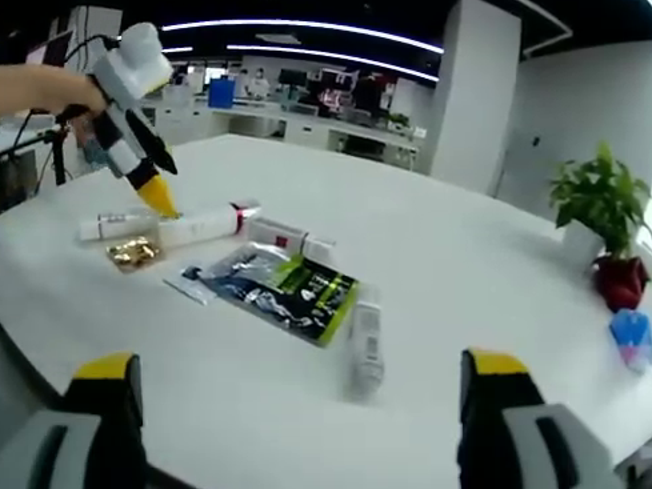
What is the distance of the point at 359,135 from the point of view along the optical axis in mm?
2310

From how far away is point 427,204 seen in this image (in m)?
0.723

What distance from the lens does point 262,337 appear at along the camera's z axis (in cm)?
23.9

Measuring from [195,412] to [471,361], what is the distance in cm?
17.8

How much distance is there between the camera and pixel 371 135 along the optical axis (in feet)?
7.818

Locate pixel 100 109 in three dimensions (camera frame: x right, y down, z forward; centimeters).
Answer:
(-20.7, -12.4, 17.4)

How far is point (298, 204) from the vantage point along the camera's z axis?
0.532 metres

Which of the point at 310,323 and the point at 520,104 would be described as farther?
the point at 520,104

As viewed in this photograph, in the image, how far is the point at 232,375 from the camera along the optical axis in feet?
0.644

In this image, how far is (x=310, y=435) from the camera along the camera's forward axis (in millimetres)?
166

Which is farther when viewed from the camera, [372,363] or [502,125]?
[502,125]

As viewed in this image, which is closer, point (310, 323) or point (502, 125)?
point (310, 323)

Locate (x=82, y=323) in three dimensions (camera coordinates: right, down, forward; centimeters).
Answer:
(-22.6, 7.9, 18.1)

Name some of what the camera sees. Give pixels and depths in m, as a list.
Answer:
- green-black foil pouch (284, 289): 0.297 m

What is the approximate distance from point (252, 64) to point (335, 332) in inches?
231.41

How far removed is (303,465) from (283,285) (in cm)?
19.2

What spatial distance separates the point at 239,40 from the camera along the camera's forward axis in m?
4.243

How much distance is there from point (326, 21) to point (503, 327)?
16.005 ft
